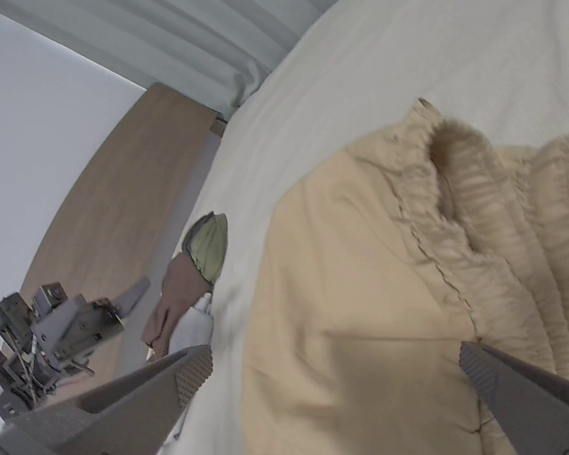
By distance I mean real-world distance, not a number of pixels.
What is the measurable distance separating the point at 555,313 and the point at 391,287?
0.083 meters

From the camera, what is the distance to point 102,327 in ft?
0.924

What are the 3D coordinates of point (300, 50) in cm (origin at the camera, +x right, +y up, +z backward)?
(3.8, 63.1, -84.8)

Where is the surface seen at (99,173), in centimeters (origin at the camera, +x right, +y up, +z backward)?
(-75.5, 20.6, -99.0)

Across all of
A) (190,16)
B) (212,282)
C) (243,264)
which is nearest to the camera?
(243,264)

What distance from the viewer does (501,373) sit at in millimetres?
59

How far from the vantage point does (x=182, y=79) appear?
1219mm

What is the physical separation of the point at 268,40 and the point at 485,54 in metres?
1.156

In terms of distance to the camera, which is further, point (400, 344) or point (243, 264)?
point (243, 264)

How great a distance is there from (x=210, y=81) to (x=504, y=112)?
1372mm

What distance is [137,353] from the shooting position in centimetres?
85.2

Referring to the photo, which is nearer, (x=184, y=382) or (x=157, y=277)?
(x=184, y=382)

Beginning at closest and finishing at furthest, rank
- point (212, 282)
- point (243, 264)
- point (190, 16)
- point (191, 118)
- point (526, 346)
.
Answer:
1. point (526, 346)
2. point (243, 264)
3. point (212, 282)
4. point (190, 16)
5. point (191, 118)

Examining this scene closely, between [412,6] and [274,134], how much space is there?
0.360m

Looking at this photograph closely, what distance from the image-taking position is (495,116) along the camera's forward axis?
5.23 inches

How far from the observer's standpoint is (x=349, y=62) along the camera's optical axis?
0.401 m

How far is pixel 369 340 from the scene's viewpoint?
0.137 metres

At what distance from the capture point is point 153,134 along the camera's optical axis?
3.848 ft

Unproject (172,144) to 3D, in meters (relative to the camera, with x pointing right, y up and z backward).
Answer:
(-0.536, 0.380, -1.213)

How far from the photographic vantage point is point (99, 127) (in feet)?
3.608

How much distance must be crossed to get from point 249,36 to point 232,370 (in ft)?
4.109

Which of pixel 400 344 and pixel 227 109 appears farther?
pixel 227 109

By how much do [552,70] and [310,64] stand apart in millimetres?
615
